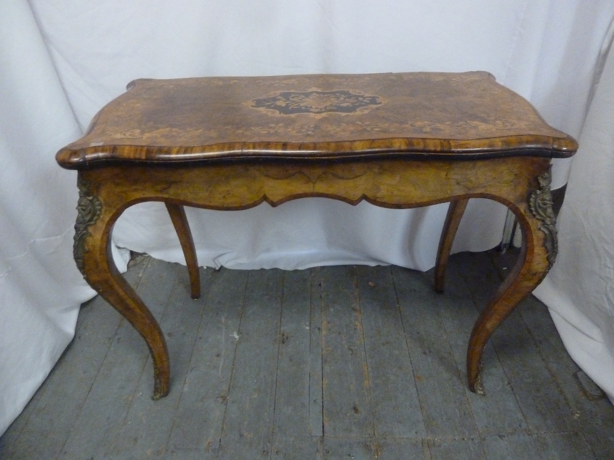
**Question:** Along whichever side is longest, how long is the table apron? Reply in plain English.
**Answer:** 82.0 cm end to end.

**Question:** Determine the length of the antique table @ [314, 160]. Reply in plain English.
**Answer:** My estimate is 94.1 cm.

